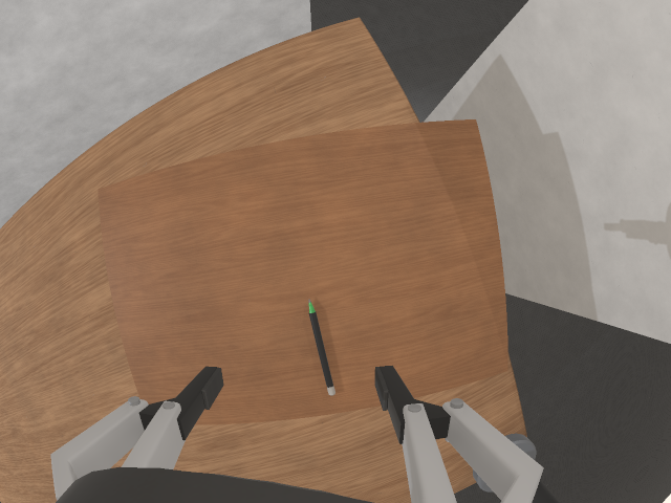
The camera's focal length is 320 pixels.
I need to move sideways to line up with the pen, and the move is 0.9 centimeters right.
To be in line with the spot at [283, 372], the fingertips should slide 3.0 centimeters left.
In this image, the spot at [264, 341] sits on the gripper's left.
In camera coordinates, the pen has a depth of 30.3 centimeters.
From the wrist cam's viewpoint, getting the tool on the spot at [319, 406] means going down.
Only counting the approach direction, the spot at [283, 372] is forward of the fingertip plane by 17.1 centimeters.
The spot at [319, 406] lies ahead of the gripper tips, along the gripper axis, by 16.9 centimeters.
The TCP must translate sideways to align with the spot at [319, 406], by 0.5 centimeters right.
